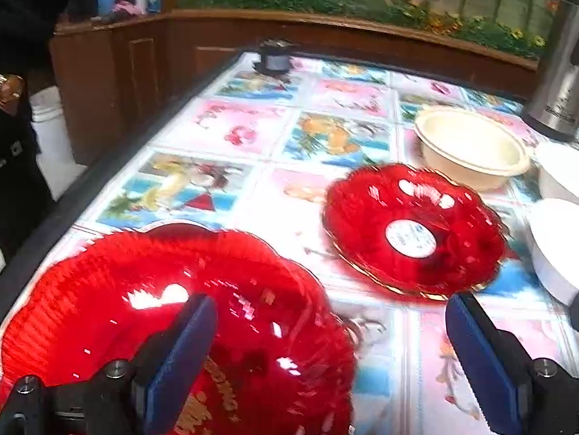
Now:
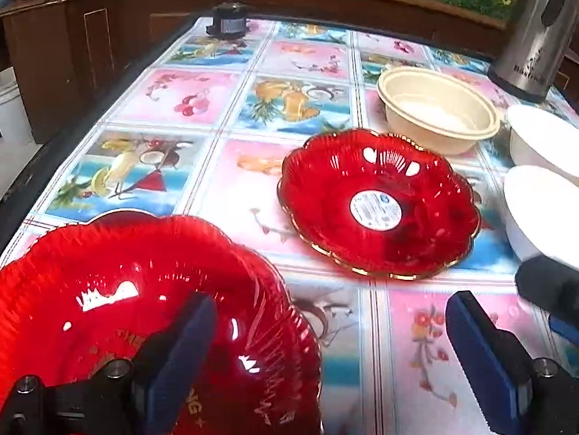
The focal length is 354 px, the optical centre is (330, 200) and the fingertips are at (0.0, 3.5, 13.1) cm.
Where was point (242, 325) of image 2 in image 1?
[285, 332]
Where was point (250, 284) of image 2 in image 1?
[294, 295]
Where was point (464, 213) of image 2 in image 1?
[492, 242]
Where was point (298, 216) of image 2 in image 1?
[340, 240]
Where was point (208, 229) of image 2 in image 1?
[259, 244]
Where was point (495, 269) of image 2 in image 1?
[521, 296]
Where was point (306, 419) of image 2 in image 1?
[335, 421]
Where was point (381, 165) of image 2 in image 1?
[417, 198]
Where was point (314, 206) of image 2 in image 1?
[354, 232]
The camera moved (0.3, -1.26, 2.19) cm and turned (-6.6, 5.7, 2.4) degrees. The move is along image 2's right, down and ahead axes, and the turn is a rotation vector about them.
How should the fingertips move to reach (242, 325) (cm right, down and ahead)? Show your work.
In image 1: (285, 332)
Lens distortion: small
With the camera's turn undone = (285, 332) rotated by (6.6, -5.7, -2.4) degrees = (256, 291)
Parallax in y = 291 − 325 = -34 px
Pixels from centre = 291 − 200 = 91 px
Depth = (focal length × move down − pixels from centre × move ahead) ÷ parallax = (354 × (-1.26) − 91 × 2.19) ÷ (-34) = (-446.04 − 199.29) ÷ (-34) = -645.33 ÷ (-34) = 19.0 cm
Right of the camera ≈ -5.1 cm
Down from the camera ≈ 7.2 cm
From the fingertips = (right, down, depth) − fingertips = (-5.1, 7.2, 19.0) − (0.0, 3.5, 13.1) = (-5.1, 3.7, 5.9) cm
Is that point where the fingertips would close? no
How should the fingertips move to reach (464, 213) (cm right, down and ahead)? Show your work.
In image 1: (492, 242)
Lens distortion: too large to triangulate
Estimated depth ≈ 27.7 cm
Right of the camera ≈ 11.1 cm
Down from the camera ≈ 1.0 cm
From the fingertips = (right, down, depth) − fingertips = (11.1, 1.0, 27.7) − (0.0, 3.5, 13.1) = (11.1, -2.5, 14.6) cm
Is that point where the fingertips would close? no
